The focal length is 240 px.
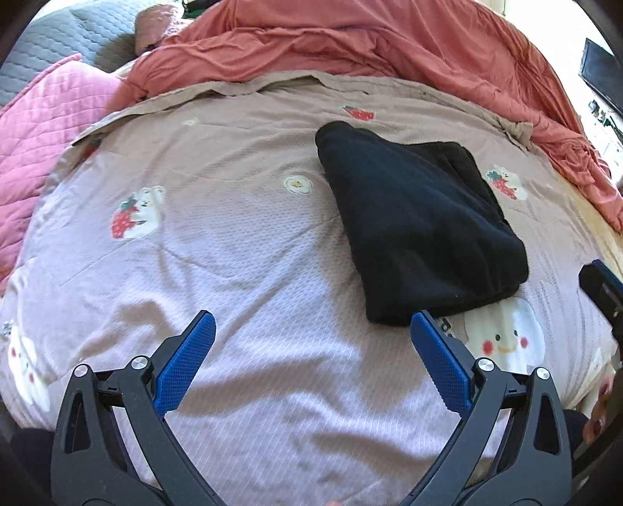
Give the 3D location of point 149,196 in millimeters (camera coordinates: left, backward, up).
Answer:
(214, -262, 69)

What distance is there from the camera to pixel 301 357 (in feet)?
0.510

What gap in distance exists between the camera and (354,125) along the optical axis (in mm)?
357

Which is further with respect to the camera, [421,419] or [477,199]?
[477,199]

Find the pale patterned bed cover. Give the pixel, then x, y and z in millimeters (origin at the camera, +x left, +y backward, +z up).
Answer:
(234, 241), at (75, -226, 7)

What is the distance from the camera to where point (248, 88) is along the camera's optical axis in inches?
17.07

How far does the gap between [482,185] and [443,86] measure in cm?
42.5

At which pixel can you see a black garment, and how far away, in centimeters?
[417,226], 17.4 centimeters

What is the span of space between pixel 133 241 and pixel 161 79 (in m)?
0.508

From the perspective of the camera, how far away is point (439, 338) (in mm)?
85

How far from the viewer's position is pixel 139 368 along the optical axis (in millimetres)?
60

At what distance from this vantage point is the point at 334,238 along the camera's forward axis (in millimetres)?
234

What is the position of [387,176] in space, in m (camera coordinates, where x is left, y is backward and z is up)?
(-0.070, -0.203, 0.065)

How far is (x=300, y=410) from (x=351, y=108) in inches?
18.40

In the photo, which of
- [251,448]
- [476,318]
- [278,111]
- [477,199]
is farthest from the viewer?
[278,111]

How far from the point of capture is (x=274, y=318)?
0.597 feet

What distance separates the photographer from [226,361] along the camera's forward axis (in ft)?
0.507

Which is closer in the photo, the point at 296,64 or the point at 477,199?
the point at 477,199

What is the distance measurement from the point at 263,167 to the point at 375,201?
166 mm
